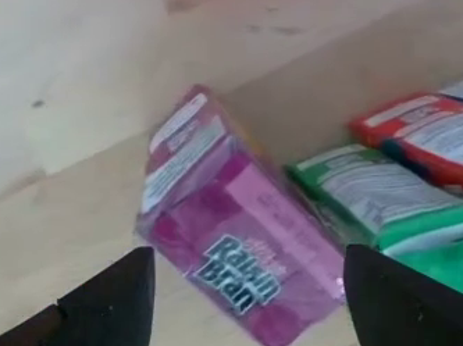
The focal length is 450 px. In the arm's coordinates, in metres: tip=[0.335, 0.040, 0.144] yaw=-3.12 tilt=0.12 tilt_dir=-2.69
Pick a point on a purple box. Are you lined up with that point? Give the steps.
Purple box: pixel (239, 248)
Going straight down, the gripper lands at: (229, 219)
Error right in the picture ≈ 0.004 m
Error up in the picture ≈ -0.009 m
Picture right, in the arm's axes = (cos(yaw), sin(yaw)) = (cos(-3.12), sin(-3.12)) = (-1.000, -0.022)
Picture up, in the arm's axes = (-sin(yaw), cos(yaw)) = (0.022, -1.000)
Move = error right · picture right + error up · picture up = 0.004 · (-1.000, -0.022) + (-0.009) · (0.022, -1.000) = (-0.004, 0.009) m
Goal = tip + move = (0.335, 0.040) + (-0.004, 0.009) = (0.331, 0.049) m
Distance to move = √((-0.004)² + 0.009²) = 0.010 m
Lined up (within 0.02 m)? 0.010 < 0.02, so yes
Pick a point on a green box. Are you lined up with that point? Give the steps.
Green box: pixel (385, 199)
Going straight down, the gripper lands at: (229, 219)
Error right in the picture ≈ 0.064 m
Error up in the picture ≈ -0.005 m, ignoring height (the point only appears above the landing spot because of the viewpoint)
Picture right, in the arm's axes = (cos(yaw), sin(yaw)) = (cos(-3.12), sin(-3.12)) = (-1.000, -0.022)
Picture up, in the arm's axes = (-sin(yaw), cos(yaw)) = (0.022, -1.000)
Move = error right · picture right + error up · picture up = 0.064 · (-1.000, -0.022) + (-0.005) · (0.022, -1.000) = (-0.064, 0.004) m
Goal = tip + move = (0.335, 0.040) + (-0.064, 0.004) = (0.271, 0.044) m
Distance to move = √((-0.064)² + 0.004²) = 0.064 m
Lined up (within 0.02 m)? 0.064 ≥ 0.02, so no
